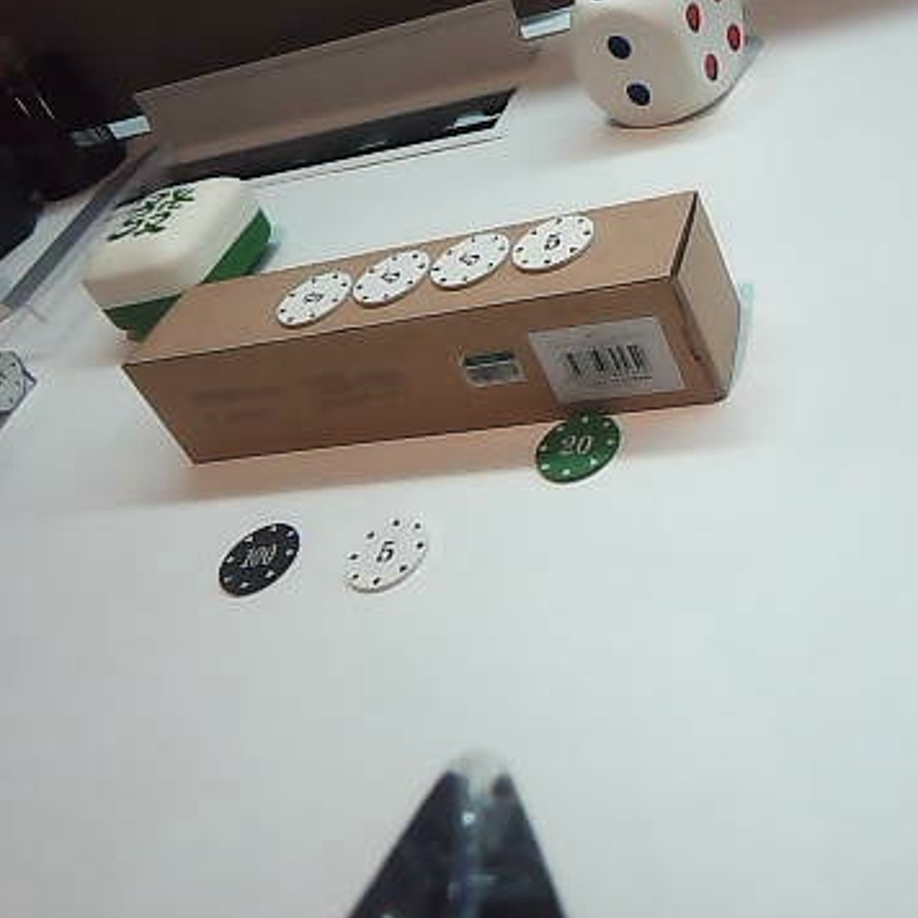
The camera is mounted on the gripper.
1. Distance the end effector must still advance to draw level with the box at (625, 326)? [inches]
13.7 inches along the approach axis.
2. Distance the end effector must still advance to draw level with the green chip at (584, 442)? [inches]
13.5 inches along the approach axis.
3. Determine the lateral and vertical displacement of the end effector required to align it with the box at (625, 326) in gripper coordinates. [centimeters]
Aligning the claw with the box at (625, 326) in the gripper's frame takes 1.8 centimeters to the right and 17.2 centimeters down.
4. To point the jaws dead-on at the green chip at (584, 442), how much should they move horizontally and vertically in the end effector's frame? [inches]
Move the gripper 0.1 inches to the right and 9.0 inches down.
